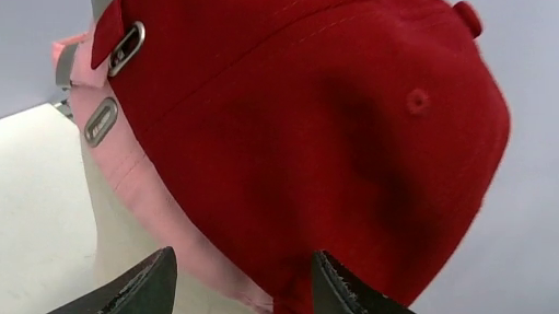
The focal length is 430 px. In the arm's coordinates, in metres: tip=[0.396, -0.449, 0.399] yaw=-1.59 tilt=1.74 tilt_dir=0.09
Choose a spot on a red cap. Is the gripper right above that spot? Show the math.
Red cap: at (311, 101)
Spot straight below the gripper: (243, 257)
Error right in the picture ≈ -0.007 m (as if seen from straight overhead; perspective puts the point's pixel right of the landing spot)
Error up in the picture ≈ 0.019 m
Picture right, in the arm's axes = (cos(yaw), sin(yaw)) = (cos(-1.59), sin(-1.59)) = (-0.019, -1.000)
Picture up, in the arm's axes = (-sin(yaw), cos(yaw)) = (1.000, -0.019)
Move = error right * picture right + error up * picture up = -0.007 * (-0.019, -1.000) + 0.019 * (1.000, -0.019) = (0.019, 0.007) m
Target = tip + move = (0.396, -0.449) + (0.019, 0.007) = (0.415, -0.442) m
Distance to move = sqrt(0.019^2 + 0.007^2) = 0.02025 m
Lined up (within 0.02 m)? 0.02025 >= 0.02, so no
